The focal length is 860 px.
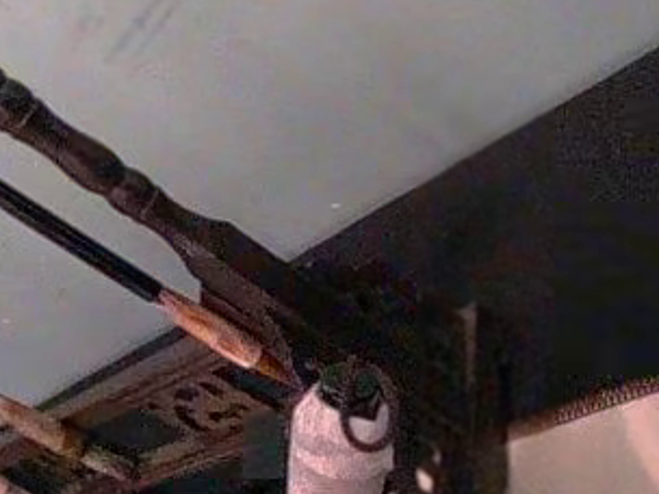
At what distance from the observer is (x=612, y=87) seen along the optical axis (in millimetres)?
369

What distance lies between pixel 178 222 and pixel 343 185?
9.13 inches

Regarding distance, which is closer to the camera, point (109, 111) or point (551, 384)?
point (551, 384)

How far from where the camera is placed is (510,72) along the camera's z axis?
39.1 centimetres

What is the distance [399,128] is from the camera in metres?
0.427

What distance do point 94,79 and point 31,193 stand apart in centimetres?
11.6

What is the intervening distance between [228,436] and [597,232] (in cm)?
16.2

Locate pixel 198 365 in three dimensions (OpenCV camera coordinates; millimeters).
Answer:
(-45, 40, 294)

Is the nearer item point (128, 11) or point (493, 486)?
point (493, 486)

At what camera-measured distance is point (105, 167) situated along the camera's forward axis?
226mm

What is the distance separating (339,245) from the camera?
1.568 feet

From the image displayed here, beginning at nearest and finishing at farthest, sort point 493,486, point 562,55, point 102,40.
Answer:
point 493,486 → point 562,55 → point 102,40

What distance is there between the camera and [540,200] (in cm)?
36.8

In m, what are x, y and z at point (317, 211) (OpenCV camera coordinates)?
(-0.007, -0.021, 0.485)

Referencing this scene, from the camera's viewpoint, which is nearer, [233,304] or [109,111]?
[233,304]

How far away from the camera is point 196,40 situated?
15.70 inches

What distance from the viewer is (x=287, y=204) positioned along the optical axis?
484 millimetres

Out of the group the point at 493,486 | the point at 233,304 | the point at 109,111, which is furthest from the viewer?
the point at 109,111

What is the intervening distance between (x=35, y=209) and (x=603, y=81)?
0.256 metres

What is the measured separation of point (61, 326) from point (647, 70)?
17.51 inches

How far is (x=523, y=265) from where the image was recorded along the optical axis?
357 millimetres

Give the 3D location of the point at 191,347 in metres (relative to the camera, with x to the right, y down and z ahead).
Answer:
(-0.046, 0.033, 0.288)

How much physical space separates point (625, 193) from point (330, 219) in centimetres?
19.2
